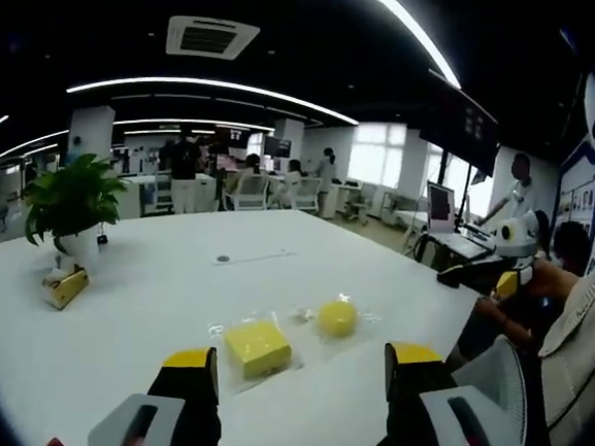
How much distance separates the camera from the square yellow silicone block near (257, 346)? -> Its depth is about 297 millimetres.
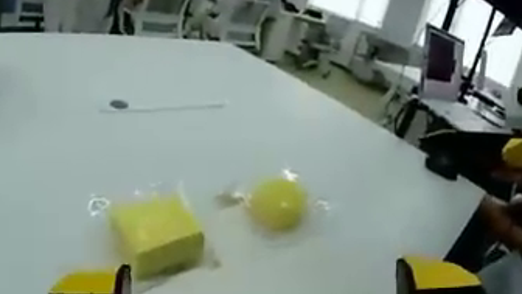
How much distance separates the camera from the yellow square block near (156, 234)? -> Its depth is about 309 millimetres.
